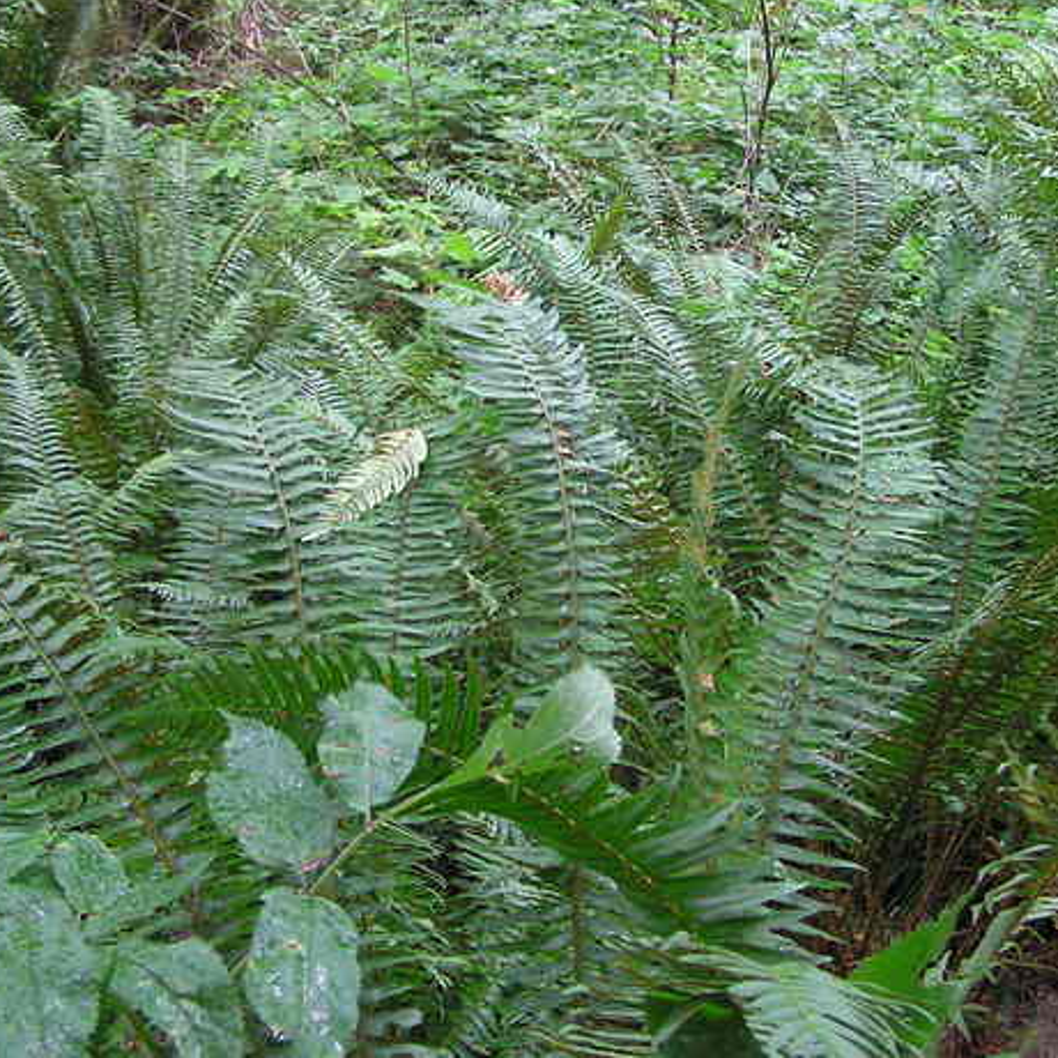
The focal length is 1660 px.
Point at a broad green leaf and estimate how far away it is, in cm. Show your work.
Position in the image: (553, 730)
Edge pixels: (447, 780), (612, 700)
Span in pixels = √((612 − 447)² + (780 − 700)²) = 183 px
Actual span ≈ 9.3 cm
Distance = focal length × actual span / span in pixels = 1660 × 9.3 / 183 = 84.4 cm
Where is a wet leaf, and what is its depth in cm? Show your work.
Position in the image: (369, 746)
Edge pixels: (362, 813), (371, 681)
Span in pixels = √((371 − 362)² + (813 − 681)²) = 132 px
Actual span ≈ 6.7 cm
Distance = focal length × actual span / span in pixels = 1660 × 6.7 / 132 = 84.3 cm
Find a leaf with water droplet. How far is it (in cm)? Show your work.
Position in the image: (270, 796)
Edge pixels: (224, 716), (309, 861)
Span in pixels = √((309 − 224)² + (861 − 716)²) = 168 px
Actual span ≈ 8.6 cm
Distance = focal length × actual span / span in pixels = 1660 × 8.6 / 168 = 85.0 cm
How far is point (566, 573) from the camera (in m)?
1.18
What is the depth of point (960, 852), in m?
1.21
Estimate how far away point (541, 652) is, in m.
1.17
